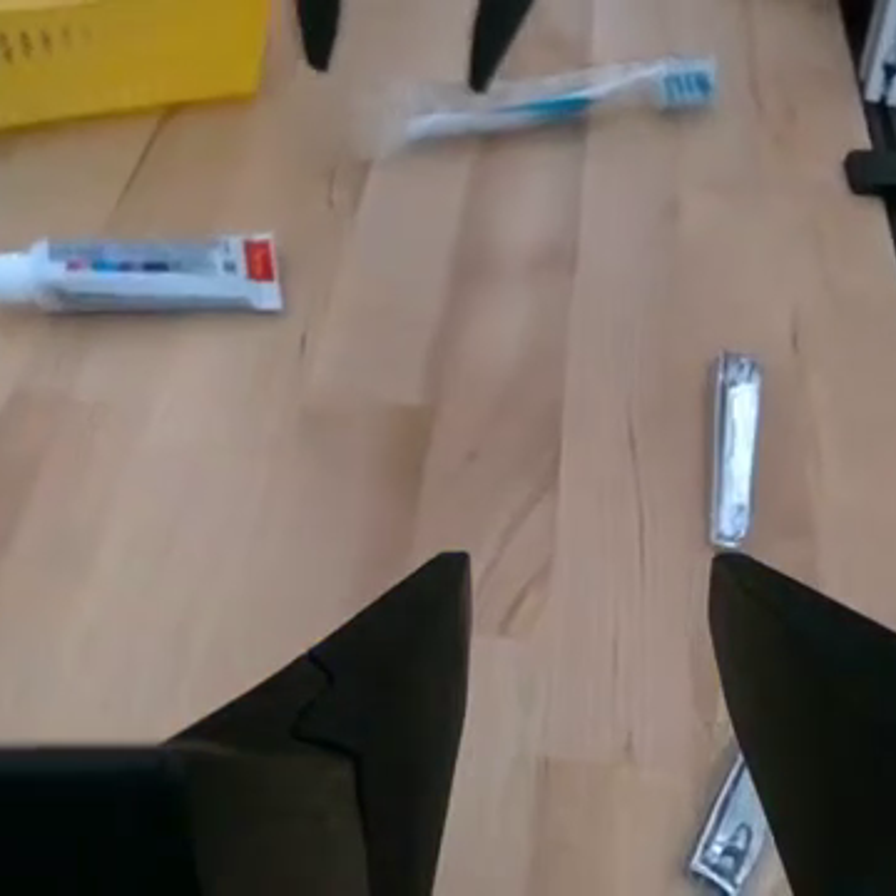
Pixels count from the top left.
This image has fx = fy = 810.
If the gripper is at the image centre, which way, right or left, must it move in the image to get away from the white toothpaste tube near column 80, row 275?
Right.
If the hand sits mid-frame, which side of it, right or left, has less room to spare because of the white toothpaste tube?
Left.
